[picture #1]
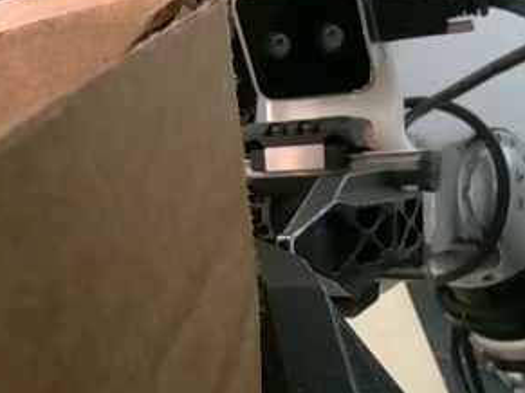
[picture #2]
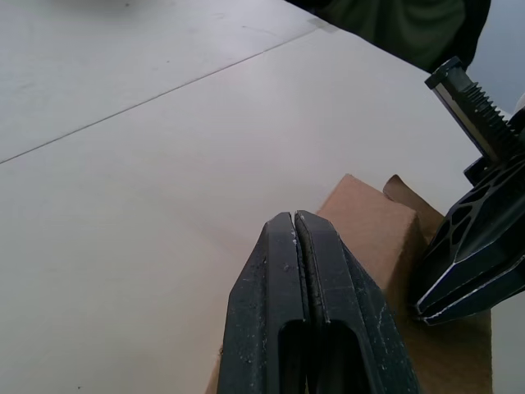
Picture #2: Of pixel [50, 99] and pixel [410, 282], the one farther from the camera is pixel [50, 99].
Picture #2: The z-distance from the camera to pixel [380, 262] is 10 cm.
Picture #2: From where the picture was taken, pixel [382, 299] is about 6 cm away.
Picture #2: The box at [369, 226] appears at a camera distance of 12 cm.
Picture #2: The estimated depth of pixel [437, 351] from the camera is 10 cm.
